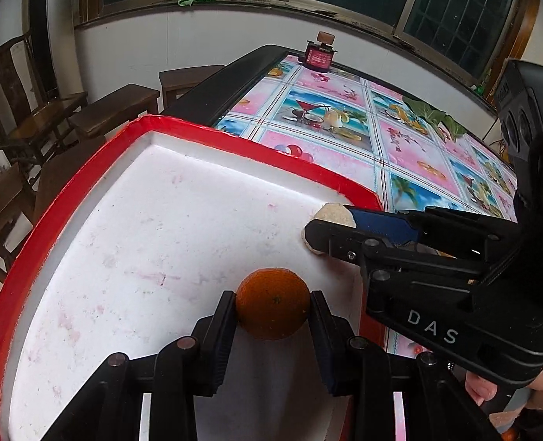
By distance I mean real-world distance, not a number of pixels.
1. From pixel (380, 274), how far is pixel (159, 347)?
11.2 cm
2. camera to pixel (424, 135) distance pls
35.4 cm
3. quick check: pixel (380, 274) or pixel (260, 218) closer to cam?
pixel (380, 274)
4. Depth check: is pixel (308, 276) in front of pixel (210, 66) from the camera's point of view? (yes/no)
yes
5. Give the depth of pixel (243, 38) relative to the camera.
98.3 cm
6. please estimate depth for pixel (159, 347)
10.3 cm
7. I'd like to know the distance between pixel (424, 135) and pixel (260, 218).
37.6 cm
